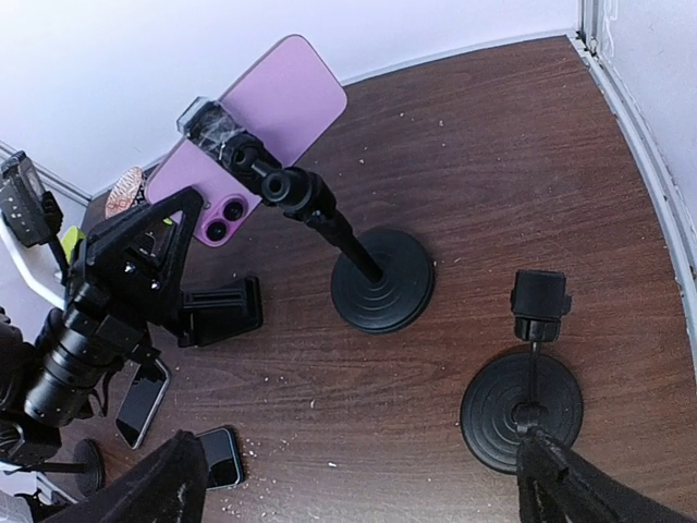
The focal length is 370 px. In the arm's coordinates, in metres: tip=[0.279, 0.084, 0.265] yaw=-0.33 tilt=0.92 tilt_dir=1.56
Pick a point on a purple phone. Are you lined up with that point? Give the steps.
Purple phone: pixel (289, 98)
Spot straight below the gripper: (466, 427)
Gap right in the picture ≈ -0.059 m
Gap up in the picture ≈ 0.202 m
Picture right, in the arm's axes = (cos(yaw), sin(yaw)) = (cos(-0.33), sin(-0.33)) = (0.946, -0.324)
Picture up, in the arm's axes = (-sin(yaw), cos(yaw)) = (0.324, 0.946)
Move = gap right × picture right + gap up × picture up = -0.059 × (0.946, -0.324) + 0.202 × (0.324, 0.946) = (0.010, 0.210) m
Target = tip + move = (0.279, 0.084) + (0.010, 0.210) = (0.289, 0.294) m
Distance to move = √(0.010² + 0.210²) = 0.210 m
Lined up (within 0.02 m)? 0.210 ≥ 0.02, so no
